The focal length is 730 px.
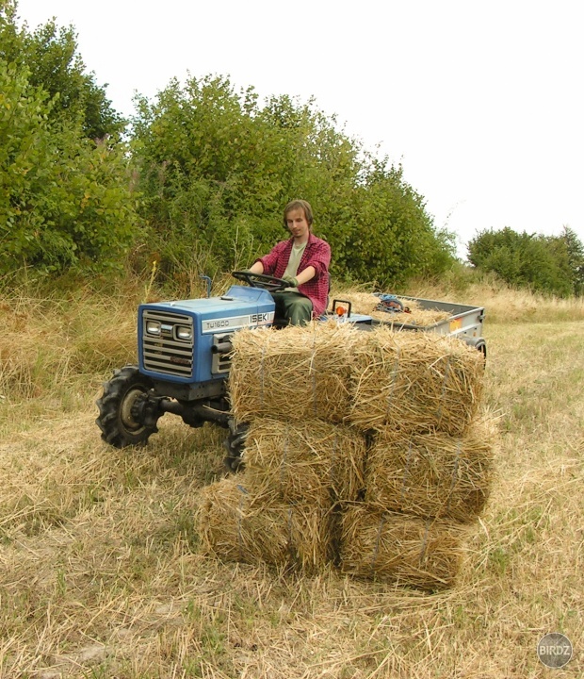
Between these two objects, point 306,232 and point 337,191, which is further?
point 337,191

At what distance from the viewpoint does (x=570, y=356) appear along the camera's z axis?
34.5ft

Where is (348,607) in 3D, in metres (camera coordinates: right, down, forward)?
(0.27, 1.28, 3.46)

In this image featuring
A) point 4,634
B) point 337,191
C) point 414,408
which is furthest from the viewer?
point 337,191

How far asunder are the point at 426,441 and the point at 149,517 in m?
1.74

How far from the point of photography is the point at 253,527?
3781 mm

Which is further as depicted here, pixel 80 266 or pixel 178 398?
pixel 80 266

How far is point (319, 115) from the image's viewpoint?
1595 cm

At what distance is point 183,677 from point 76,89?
57.7 ft

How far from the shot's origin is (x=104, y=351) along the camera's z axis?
789cm

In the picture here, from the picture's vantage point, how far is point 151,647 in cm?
301

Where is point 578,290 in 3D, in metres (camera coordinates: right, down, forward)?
(12.32, -2.08, 31.17)

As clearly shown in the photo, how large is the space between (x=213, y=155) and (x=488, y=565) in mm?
8194

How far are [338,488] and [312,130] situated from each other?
12462 mm

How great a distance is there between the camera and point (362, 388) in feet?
12.1

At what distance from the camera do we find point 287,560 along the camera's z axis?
378cm

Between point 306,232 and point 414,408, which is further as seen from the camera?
point 306,232

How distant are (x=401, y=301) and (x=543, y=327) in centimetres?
847

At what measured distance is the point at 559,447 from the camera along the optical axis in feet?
18.6

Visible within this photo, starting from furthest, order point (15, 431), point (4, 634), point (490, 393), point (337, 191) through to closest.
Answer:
point (337, 191)
point (490, 393)
point (15, 431)
point (4, 634)

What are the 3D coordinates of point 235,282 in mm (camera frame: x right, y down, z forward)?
(-831, -831, 10578)

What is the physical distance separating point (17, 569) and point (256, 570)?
1.20 m

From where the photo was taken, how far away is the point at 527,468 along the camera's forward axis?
5.14 metres
